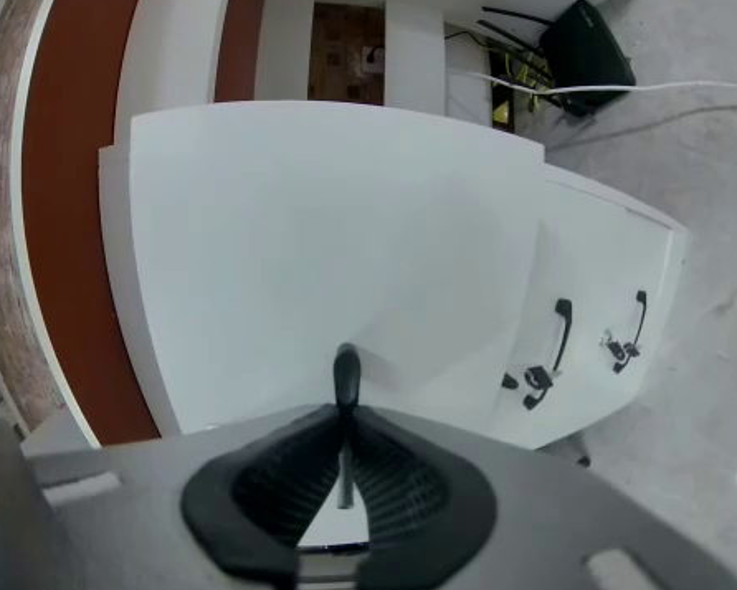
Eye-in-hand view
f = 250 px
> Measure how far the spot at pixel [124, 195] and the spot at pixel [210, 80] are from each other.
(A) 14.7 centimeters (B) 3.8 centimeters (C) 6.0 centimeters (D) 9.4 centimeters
D
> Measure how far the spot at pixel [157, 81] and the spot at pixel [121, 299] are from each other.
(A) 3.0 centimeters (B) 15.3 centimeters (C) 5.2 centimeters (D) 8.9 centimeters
B
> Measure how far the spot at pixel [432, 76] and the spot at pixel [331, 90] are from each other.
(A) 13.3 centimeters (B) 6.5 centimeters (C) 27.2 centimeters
C
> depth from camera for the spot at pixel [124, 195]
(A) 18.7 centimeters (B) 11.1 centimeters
B
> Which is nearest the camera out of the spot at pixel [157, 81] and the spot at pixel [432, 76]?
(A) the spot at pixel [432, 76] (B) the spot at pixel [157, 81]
B
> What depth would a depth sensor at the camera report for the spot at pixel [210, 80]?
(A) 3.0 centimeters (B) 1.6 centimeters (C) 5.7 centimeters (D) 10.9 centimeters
D
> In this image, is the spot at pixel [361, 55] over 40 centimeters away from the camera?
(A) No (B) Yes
B
